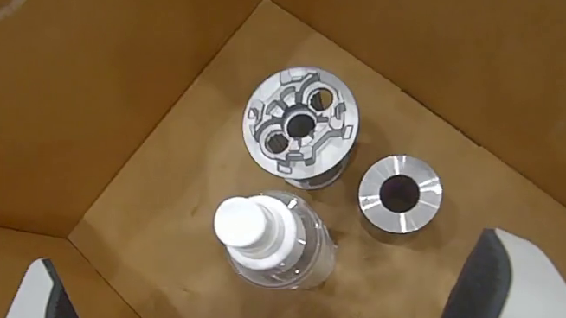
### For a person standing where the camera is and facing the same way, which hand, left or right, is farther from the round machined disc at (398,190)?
left

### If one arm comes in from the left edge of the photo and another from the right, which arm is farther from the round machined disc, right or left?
left

